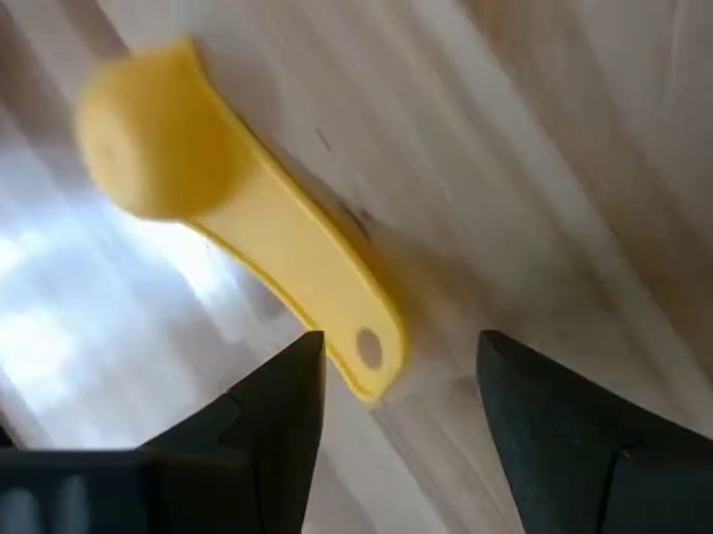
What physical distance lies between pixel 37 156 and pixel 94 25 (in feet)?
0.27

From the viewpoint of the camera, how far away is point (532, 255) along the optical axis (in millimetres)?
104

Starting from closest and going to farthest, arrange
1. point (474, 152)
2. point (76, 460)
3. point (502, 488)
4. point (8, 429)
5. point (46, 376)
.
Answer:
point (76, 460), point (474, 152), point (502, 488), point (46, 376), point (8, 429)

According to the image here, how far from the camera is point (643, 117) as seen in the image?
0.08m

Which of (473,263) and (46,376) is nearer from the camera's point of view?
(473,263)

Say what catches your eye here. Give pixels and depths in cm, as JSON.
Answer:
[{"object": "table", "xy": [629, 178], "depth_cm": 8.8}, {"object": "yellow measuring cup", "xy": [235, 209], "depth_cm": 14.8}]

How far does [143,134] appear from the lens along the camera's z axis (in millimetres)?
132

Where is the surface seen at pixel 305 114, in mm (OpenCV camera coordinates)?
(-13, -39, 124)

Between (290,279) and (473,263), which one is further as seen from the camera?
(290,279)

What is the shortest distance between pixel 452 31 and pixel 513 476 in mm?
87

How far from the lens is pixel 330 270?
13.3 centimetres

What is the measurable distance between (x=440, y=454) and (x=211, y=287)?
3.81 inches

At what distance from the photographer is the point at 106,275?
216 mm

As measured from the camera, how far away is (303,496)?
83 millimetres

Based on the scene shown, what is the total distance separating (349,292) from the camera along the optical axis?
0.13 metres

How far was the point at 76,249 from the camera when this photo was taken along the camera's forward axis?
0.22m

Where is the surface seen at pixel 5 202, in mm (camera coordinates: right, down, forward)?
(-179, -33, 247)

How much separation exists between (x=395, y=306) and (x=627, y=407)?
68 millimetres
